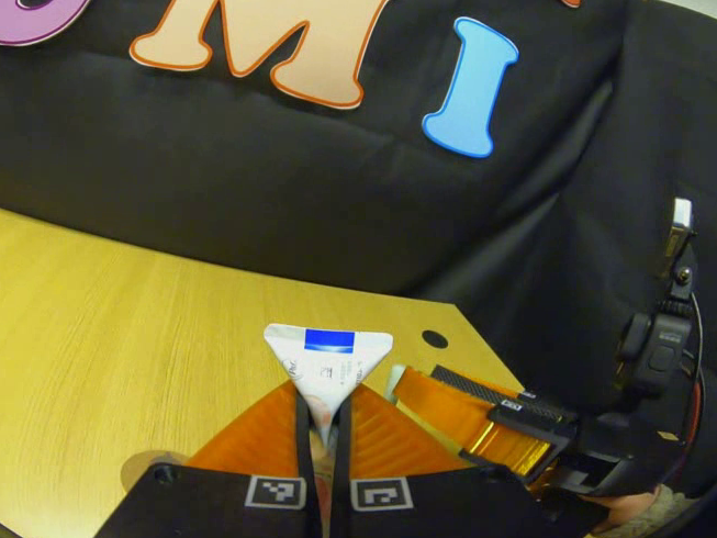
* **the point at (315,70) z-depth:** 450 millimeters
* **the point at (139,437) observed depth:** 245 millimeters
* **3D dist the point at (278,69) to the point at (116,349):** 482 millimeters
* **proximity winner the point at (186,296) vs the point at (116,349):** The point at (116,349)
